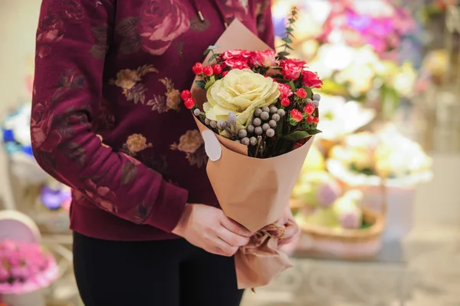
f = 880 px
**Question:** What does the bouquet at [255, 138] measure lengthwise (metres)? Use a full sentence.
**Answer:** At its longest, the bouquet at [255, 138] measures roughly 0.41 metres.

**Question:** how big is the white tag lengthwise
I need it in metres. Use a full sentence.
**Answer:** End to end, the white tag spans about 0.05 metres.

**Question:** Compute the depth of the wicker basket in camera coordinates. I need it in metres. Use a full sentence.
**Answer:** The wicker basket lies at roughly 2.63 metres from the camera.

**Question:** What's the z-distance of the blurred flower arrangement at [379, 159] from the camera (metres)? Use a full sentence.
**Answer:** The blurred flower arrangement at [379, 159] is at a depth of 2.82 metres.

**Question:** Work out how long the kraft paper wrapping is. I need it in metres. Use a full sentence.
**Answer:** The length of the kraft paper wrapping is about 0.43 metres.

